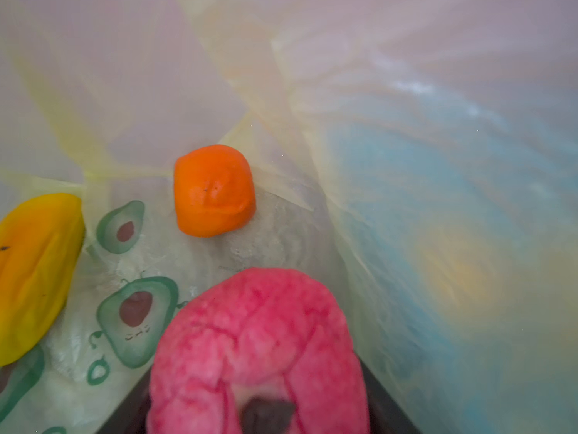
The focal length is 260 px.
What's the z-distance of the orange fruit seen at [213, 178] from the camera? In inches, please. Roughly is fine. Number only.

7

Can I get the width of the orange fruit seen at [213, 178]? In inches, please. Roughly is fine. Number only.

2

